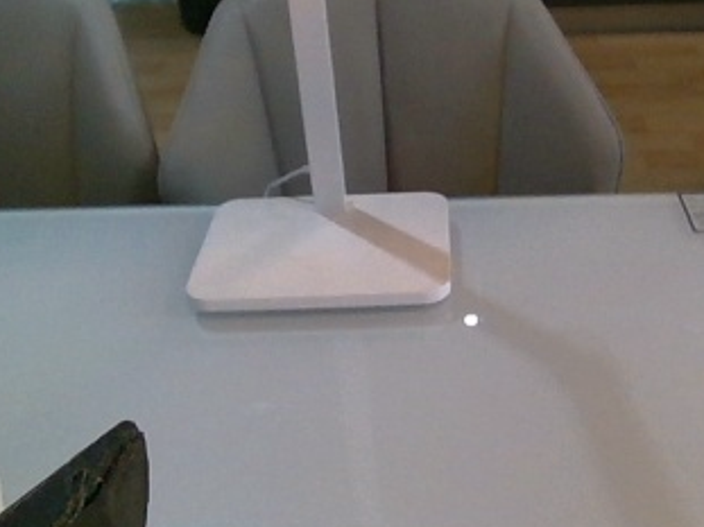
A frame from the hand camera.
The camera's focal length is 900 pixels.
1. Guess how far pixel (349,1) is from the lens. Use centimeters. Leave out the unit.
101.8
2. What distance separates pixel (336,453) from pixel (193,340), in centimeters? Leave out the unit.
18.8
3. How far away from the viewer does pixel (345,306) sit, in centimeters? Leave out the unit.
75.9
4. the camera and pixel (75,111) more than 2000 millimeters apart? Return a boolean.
false
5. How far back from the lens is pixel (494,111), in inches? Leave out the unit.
40.7
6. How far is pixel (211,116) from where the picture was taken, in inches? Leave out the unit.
39.0
